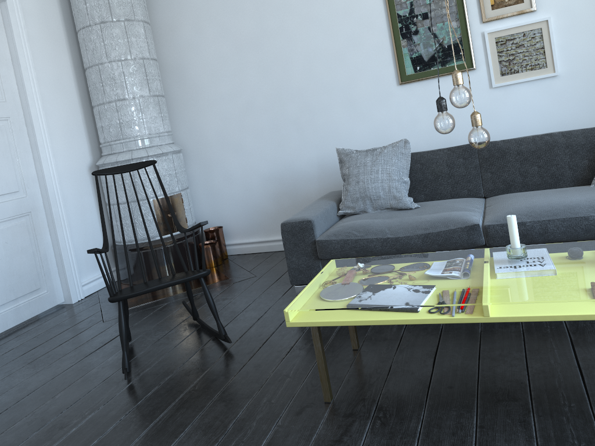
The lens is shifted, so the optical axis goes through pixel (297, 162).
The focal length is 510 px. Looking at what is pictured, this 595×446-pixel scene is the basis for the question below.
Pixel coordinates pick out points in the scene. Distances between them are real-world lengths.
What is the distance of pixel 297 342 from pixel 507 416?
1.10m

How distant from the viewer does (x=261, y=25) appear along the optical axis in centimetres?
426

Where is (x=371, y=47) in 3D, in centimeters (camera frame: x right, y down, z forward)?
(57, -89, 397)

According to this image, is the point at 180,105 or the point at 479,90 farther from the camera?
the point at 180,105

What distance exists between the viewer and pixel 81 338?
3160 millimetres

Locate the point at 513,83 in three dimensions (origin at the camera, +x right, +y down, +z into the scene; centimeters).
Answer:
(154, -56, 365)

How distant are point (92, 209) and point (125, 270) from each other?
1.95 ft

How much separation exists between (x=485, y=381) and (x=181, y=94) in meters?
3.54

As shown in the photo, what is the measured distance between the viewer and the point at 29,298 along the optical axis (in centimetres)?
373

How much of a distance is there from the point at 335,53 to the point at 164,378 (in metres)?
2.68

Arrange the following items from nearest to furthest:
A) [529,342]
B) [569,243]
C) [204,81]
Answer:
[529,342]
[204,81]
[569,243]

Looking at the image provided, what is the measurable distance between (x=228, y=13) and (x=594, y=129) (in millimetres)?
2904

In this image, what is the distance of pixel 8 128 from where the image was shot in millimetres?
3769

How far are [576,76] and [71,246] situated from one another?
12.9 feet

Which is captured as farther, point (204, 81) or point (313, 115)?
point (204, 81)

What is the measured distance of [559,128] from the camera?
3.58m

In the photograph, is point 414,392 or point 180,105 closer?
point 414,392

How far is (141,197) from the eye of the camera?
163 inches

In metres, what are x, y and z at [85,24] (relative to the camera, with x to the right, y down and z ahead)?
(-1.71, -1.11, 4.13)

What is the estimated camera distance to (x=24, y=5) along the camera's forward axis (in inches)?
157

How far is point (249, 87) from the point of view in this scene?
14.4ft

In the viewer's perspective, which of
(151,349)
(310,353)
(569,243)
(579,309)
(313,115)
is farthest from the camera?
(569,243)

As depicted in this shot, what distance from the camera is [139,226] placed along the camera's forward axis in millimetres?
4161
